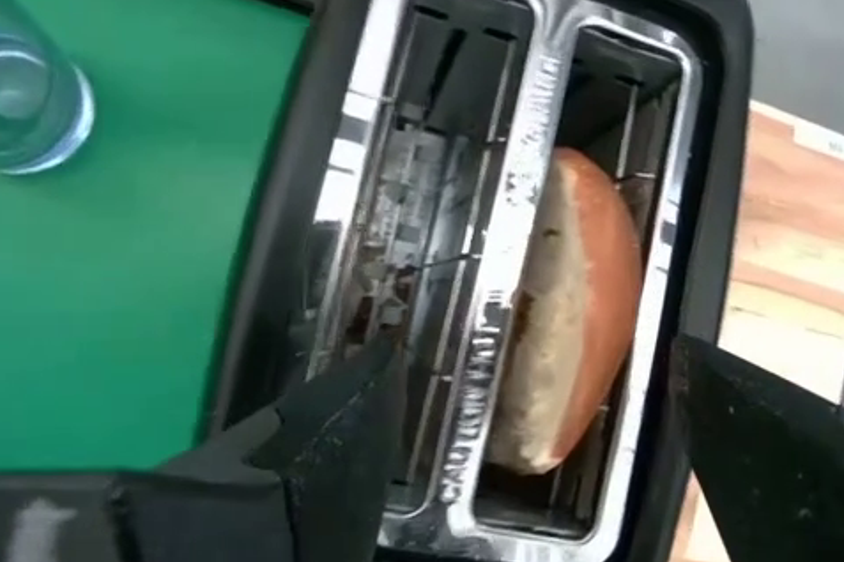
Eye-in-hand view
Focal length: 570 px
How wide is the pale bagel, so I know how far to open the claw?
Roughly 1.2 inches.

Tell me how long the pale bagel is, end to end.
I make the pale bagel about 3.2 inches.

